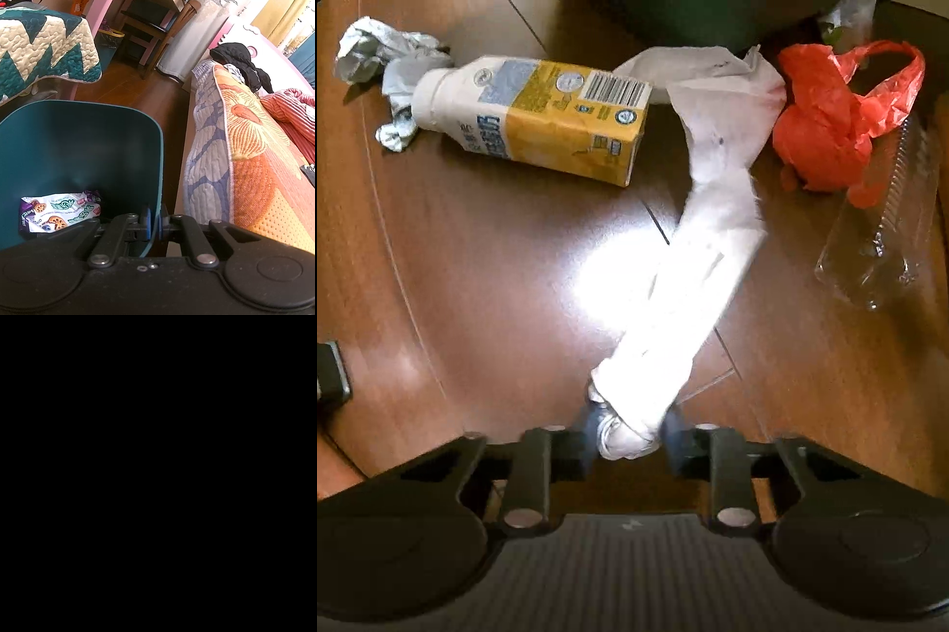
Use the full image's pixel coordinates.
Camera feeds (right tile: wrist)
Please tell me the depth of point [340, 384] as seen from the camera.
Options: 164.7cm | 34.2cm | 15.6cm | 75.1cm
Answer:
15.6cm
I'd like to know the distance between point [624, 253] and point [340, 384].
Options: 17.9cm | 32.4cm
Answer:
17.9cm
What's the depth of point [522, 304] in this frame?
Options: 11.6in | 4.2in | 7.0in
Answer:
7.0in
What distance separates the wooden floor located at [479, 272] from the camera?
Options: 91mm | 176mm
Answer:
176mm
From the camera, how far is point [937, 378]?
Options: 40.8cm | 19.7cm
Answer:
19.7cm
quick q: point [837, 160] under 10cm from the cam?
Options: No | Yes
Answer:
No
